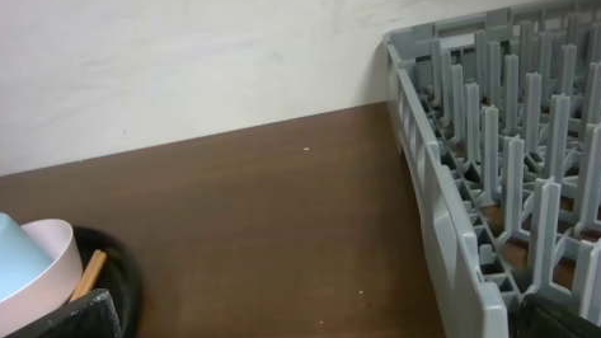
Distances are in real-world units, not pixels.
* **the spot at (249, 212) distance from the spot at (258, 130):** 21 cm
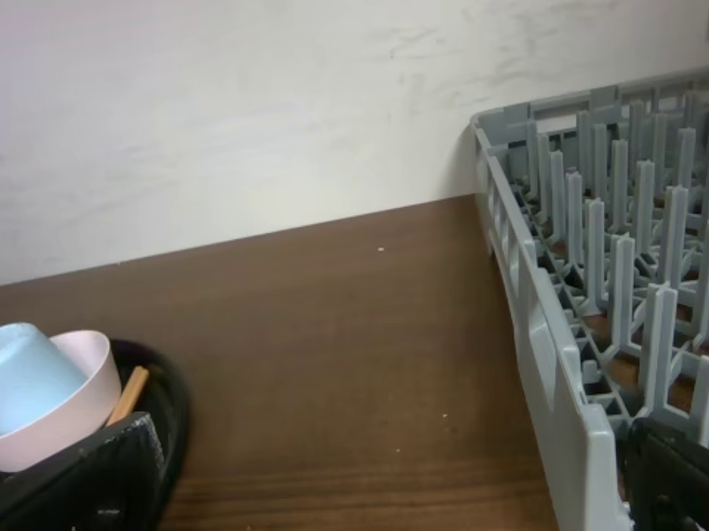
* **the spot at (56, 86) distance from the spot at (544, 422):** 64 cm
